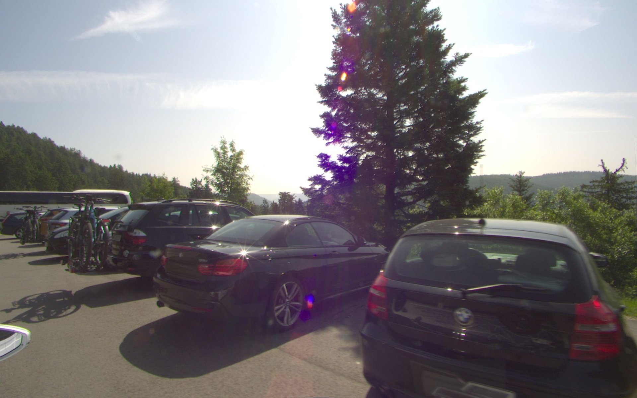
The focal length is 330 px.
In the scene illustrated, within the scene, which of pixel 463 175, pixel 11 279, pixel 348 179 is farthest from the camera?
pixel 348 179

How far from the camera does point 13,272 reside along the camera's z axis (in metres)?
7.65

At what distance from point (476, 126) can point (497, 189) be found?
1023cm

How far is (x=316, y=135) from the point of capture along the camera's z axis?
13459mm

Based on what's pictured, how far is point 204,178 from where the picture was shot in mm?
14253

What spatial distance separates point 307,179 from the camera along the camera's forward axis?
12238 millimetres

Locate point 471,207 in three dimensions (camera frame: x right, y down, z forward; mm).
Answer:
(5083, 60, 10826)

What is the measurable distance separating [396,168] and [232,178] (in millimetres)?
7208

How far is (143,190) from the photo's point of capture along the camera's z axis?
26.9m

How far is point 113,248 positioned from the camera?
6.18m

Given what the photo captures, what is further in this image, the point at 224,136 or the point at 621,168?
the point at 621,168

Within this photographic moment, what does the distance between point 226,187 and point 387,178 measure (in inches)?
303

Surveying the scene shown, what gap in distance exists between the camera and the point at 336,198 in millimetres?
13705

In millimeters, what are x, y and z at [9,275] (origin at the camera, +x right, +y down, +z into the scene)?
(-6986, 1523, 7345)

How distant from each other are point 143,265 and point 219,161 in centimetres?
909

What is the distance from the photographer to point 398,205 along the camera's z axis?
37.3 feet

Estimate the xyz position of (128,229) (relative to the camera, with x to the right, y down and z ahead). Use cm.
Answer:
(-336, 42, 575)

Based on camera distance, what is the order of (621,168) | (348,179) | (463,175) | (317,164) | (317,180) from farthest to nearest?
(621,168) → (317,164) → (317,180) → (348,179) → (463,175)

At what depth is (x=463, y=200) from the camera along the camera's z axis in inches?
403

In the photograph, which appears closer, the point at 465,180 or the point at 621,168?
the point at 465,180

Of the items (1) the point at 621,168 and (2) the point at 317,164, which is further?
(1) the point at 621,168

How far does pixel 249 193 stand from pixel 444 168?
29.1 feet

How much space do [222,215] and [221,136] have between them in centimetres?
720
